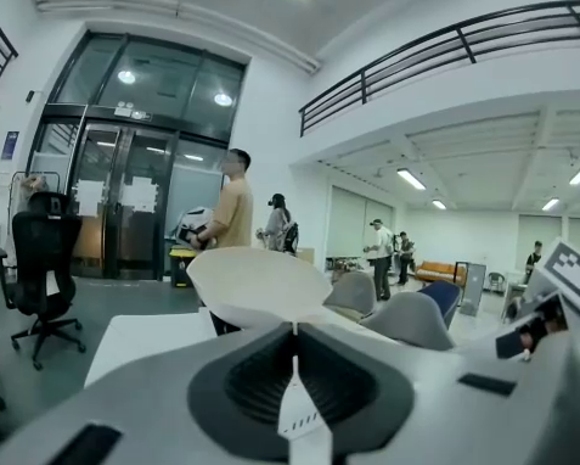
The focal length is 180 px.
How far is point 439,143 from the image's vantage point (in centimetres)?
204.6

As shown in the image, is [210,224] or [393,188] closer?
[210,224]

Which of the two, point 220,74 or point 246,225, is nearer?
point 246,225

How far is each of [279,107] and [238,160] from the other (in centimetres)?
255.7

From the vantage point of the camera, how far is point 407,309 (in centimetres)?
80.6

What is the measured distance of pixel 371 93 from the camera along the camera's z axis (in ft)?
6.719

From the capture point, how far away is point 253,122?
9.834 ft

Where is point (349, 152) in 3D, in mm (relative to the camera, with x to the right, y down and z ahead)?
(1065, -1441, 3052)

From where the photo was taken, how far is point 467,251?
4.069 metres

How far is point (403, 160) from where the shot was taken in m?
2.850

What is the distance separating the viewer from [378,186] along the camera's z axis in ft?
15.520

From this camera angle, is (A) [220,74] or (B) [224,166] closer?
(B) [224,166]

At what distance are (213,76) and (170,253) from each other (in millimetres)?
3370

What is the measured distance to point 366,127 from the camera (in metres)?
1.964

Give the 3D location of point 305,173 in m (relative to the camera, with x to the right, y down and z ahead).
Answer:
(0.317, -1.204, 3.619)

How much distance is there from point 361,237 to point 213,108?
465.0cm

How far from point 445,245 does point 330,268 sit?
3.896 metres
